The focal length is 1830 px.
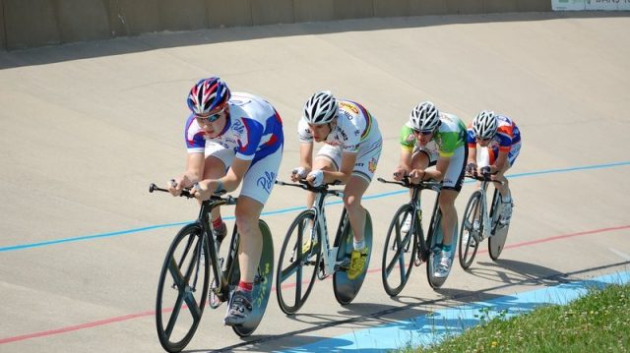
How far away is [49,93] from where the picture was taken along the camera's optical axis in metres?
21.0

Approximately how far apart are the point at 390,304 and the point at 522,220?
21.1 feet

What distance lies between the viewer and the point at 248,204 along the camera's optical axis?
10445mm

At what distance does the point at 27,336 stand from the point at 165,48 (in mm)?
15484

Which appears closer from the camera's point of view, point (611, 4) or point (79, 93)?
point (79, 93)

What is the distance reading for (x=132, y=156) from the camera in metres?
18.7

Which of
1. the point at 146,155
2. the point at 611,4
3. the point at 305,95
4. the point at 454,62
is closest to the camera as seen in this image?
the point at 146,155

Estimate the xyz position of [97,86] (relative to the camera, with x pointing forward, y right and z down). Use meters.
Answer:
(22.11, -2.63, -1.10)

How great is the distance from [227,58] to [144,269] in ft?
42.4

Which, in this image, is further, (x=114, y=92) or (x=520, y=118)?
(x=520, y=118)

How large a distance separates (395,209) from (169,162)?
7.81 feet

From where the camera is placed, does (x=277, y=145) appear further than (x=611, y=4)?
No

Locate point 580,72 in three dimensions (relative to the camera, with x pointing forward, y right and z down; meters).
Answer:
(34.28, 4.98, -1.96)

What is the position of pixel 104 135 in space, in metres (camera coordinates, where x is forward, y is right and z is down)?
(19.53, -2.25, -0.44)

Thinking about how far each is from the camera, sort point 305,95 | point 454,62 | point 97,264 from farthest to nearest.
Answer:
point 454,62 → point 305,95 → point 97,264

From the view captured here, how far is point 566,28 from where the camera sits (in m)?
39.0

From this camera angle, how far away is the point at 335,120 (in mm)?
11930

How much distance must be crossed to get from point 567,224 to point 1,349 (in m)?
10.8

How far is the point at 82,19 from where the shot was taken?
80.2ft

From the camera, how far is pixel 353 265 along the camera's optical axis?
12805 mm

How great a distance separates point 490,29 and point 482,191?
2003 centimetres

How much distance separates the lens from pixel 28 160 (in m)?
17.3

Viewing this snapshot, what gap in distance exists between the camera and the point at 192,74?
954 inches
